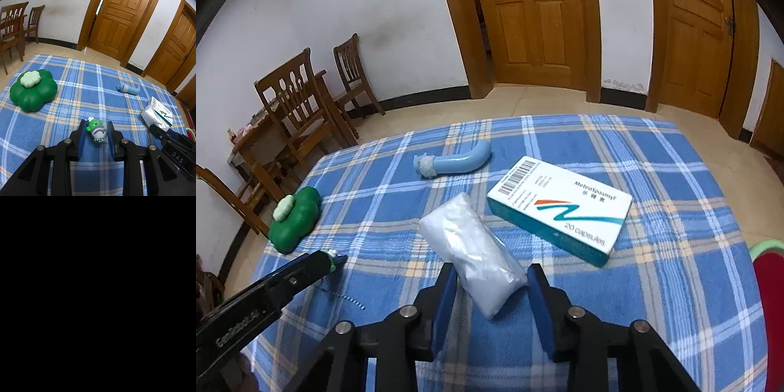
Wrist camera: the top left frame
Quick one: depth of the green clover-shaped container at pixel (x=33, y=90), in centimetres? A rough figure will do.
12cm
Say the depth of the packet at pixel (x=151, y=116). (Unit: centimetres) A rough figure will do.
16cm
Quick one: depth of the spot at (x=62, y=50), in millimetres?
1425mm
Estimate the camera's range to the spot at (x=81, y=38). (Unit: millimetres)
1386mm
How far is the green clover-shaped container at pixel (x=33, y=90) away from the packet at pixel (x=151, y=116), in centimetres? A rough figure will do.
22cm
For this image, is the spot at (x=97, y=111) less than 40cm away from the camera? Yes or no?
yes
